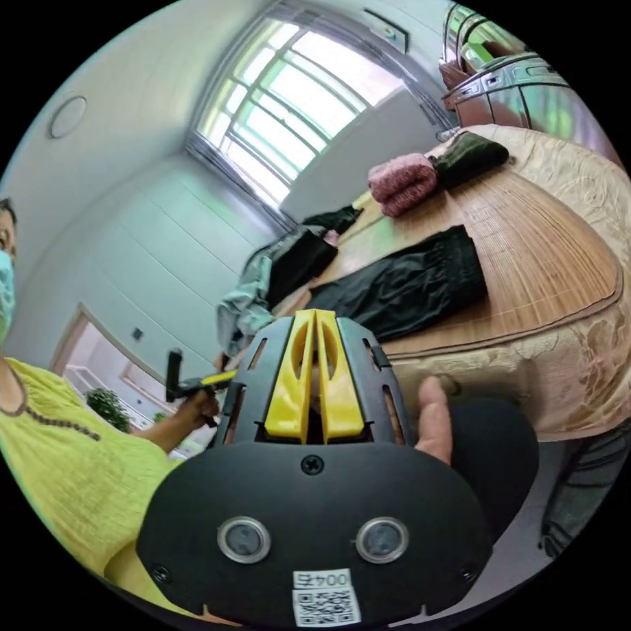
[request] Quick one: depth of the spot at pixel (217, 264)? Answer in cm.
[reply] Its depth is about 246.4 centimetres.
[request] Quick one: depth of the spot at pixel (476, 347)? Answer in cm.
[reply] Its depth is about 21.4 centimetres.
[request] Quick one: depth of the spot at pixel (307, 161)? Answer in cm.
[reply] Its depth is about 215.1 centimetres.
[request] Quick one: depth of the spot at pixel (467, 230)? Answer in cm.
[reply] Its depth is about 36.3 centimetres.
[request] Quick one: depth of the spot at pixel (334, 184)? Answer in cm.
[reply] Its depth is about 226.4 centimetres.
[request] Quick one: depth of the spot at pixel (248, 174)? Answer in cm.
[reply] Its depth is about 263.4 centimetres.
